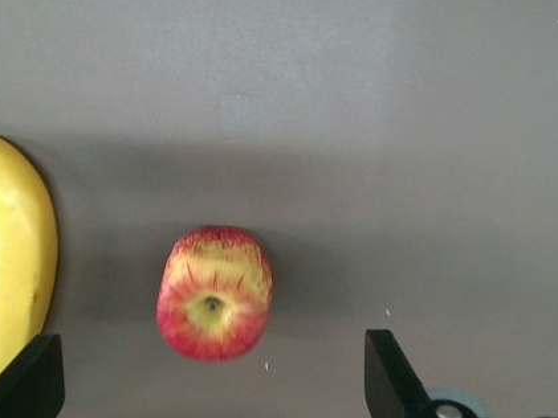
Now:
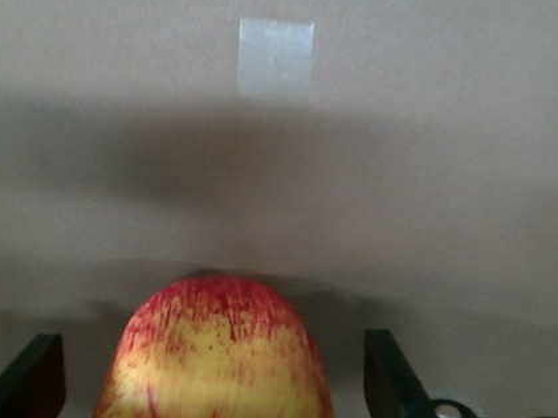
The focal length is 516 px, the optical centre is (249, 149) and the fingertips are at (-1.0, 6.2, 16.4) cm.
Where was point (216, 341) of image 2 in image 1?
[216, 249]
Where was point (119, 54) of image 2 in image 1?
[160, 115]
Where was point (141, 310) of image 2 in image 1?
[179, 240]
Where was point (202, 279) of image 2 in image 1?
[208, 228]
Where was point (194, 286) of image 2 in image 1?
[204, 230]
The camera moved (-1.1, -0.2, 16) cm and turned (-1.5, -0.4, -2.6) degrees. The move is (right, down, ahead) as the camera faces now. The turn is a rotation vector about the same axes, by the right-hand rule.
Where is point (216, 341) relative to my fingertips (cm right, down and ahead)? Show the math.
Same point in image 1: (216, 249)
Lens distortion: small
Corrected for the turn = (216, 249) rotated by (1.5, 0.4, 2.6) degrees = (216, 234)
Shift in y = 234 - 341 = -107 px
Pixels from centre = 234 - 149 = 85 px
Depth = (focal length · move down - pixels from centre · move ahead) / shift = (516 · (-0.2) - 85 · 16) / (-107) = (-103.2 - 1360) / (-107) = -1463.2 / (-107) = 13.7 cm
Right of the camera = (x - centre x) · depth / focal length = (216 - 249) · 13.7 / 516 = -0.9 cm
Down from the camera = (y - centre y) · depth / focal length = (341 - 149) · 13.7 / 516 = 5.1 cm
From the fingertips = (right, down, depth) - fingertips = (-0.9, 5.1, 13.7) - (-1.0, 6.2, 16.4) = (0.1, -1.1, -2.7) cm
Between the fingers? maybe
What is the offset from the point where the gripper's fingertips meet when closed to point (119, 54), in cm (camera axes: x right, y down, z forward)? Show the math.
Same point in image 1: (160, 115)
Lens distortion: small
Corrected for the turn = (160, 115) rotated by (1.5, 0.4, 2.6) degrees = (165, 98)
Shift in x = 165 - 119 = 46 px
Pixels from centre = 165 - 249 = -84 px
Depth = (focal length · move right - pixels from centre · move ahead) / shift = (516 · (-1.1) - (-84) · 16) / 46 = (-567.6 - (-1344)) / 46 = 776.4 / 46 = 16.9 cm
Right of the camera = (x - centre x) · depth / focal length = (119 - 249) · 16.9 / 516 = -4.3 cm
Down from the camera = (y - centre y) · depth / focal length = (54 - 149) · 16.9 / 516 = -3.1 cm
From the fingertips = (right, down, depth) - fingertips = (-4.3, -3.1, 16.9) - (-1.0, 6.2, 16.4) = (-3.3, -9.3, 0.5) cm
Between the fingers? no
